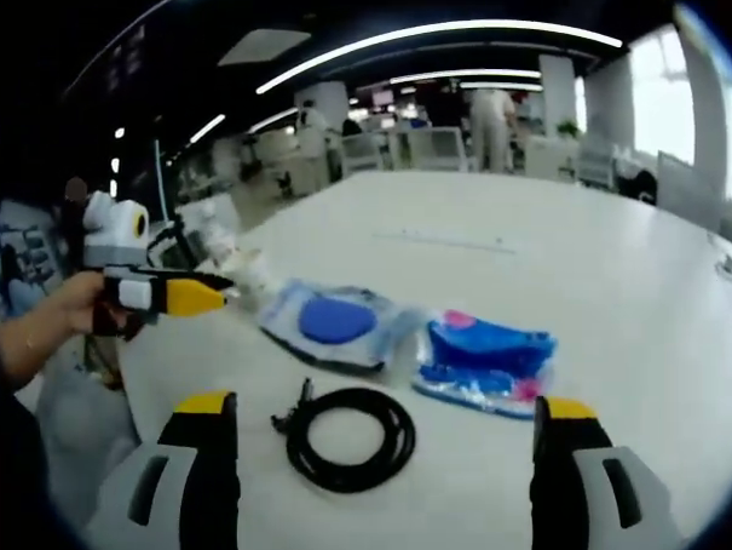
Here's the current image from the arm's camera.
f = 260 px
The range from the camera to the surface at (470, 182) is 0.77 m.
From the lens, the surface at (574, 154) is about 1.93 m away.
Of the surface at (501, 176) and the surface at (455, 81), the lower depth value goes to the surface at (501, 176).
